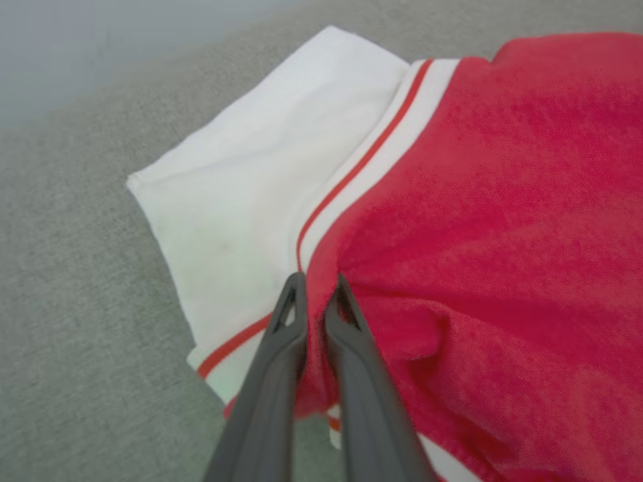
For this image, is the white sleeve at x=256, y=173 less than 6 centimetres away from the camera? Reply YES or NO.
NO.

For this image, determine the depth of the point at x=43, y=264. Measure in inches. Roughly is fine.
5 inches.

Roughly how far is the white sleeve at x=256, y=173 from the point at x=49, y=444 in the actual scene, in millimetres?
119 millimetres.

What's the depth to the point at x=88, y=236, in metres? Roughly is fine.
0.14 metres.

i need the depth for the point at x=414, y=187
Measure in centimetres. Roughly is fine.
12 centimetres.

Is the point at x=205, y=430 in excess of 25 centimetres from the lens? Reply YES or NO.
NO.

